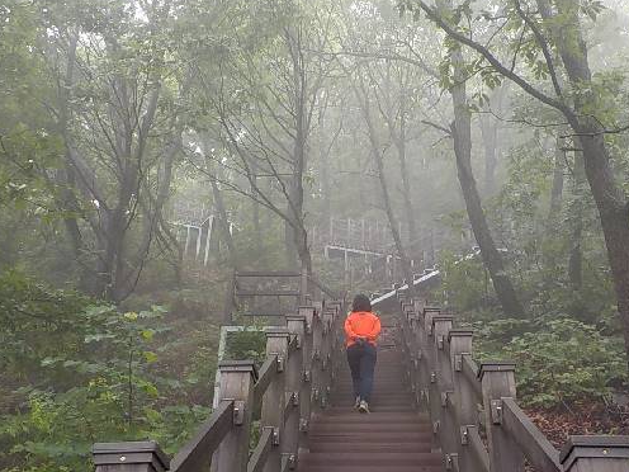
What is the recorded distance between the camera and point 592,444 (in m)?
2.06

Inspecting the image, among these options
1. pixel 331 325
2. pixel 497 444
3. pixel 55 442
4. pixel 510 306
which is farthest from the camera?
pixel 510 306

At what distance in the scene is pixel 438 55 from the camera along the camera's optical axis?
20.8 metres

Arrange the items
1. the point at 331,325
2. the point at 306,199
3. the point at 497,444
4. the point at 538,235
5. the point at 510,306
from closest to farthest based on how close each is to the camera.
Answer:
the point at 497,444 → the point at 331,325 → the point at 510,306 → the point at 538,235 → the point at 306,199

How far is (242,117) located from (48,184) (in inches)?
526

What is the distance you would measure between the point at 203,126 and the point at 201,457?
13.5 meters

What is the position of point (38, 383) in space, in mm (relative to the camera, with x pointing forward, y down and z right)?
(12060, 2877, -5391)

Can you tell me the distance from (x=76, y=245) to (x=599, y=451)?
47.2 ft

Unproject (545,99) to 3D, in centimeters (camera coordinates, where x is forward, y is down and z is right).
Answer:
(639, -156, 266)

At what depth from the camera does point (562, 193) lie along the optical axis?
1963 centimetres

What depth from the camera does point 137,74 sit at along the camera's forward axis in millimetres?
13387

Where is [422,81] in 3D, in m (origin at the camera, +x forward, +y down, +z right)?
(23.67, -6.47, 4.56)

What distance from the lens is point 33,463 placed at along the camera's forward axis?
797cm

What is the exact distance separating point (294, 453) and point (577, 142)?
7553 mm

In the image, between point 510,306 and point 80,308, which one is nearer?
point 80,308

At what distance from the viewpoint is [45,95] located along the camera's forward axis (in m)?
13.6

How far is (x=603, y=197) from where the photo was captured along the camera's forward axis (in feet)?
23.3

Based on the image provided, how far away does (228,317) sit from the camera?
1411 centimetres

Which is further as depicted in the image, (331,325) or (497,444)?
(331,325)

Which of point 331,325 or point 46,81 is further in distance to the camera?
point 46,81

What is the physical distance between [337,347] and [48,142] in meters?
6.55

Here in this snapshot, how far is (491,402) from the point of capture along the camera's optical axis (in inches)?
136

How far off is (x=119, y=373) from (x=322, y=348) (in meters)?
3.15
